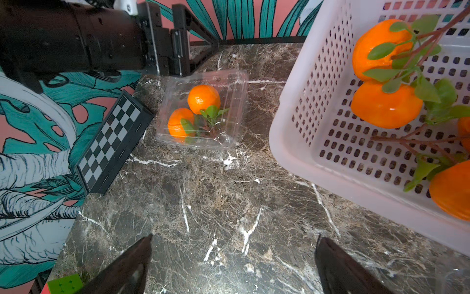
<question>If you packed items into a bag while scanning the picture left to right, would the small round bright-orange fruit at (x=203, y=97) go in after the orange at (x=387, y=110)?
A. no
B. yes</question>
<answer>A</answer>
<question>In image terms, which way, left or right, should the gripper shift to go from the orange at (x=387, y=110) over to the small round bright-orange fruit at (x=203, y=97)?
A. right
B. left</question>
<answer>B</answer>
